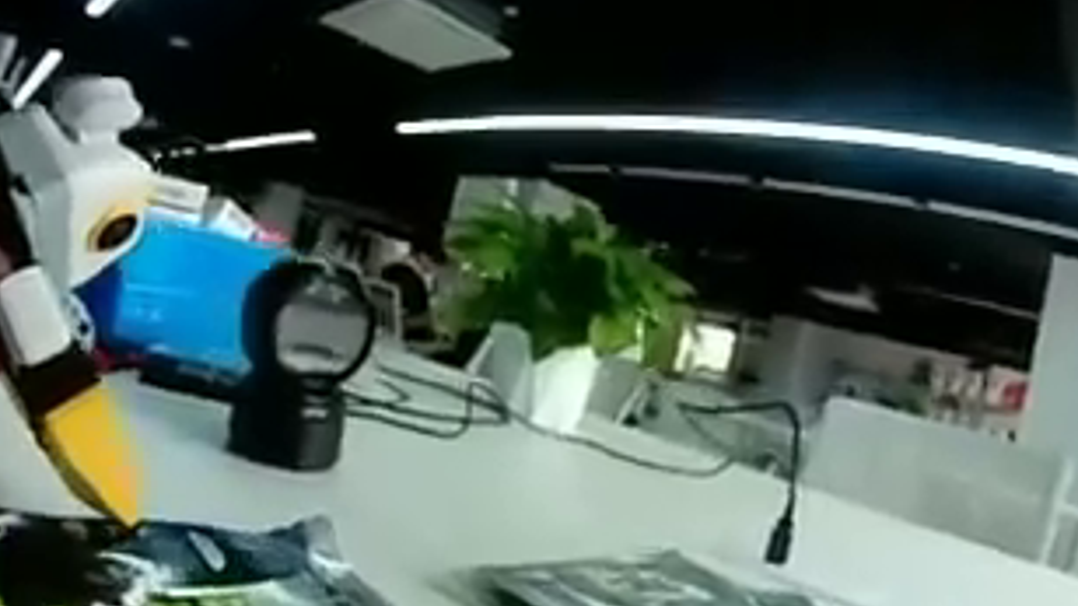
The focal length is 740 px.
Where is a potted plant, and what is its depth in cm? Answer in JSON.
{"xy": [593, 295], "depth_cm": 95.8}
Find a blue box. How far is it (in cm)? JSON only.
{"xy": [173, 295], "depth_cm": 69.0}
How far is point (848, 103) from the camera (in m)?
3.798
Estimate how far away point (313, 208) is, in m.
5.617
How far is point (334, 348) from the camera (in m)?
0.464
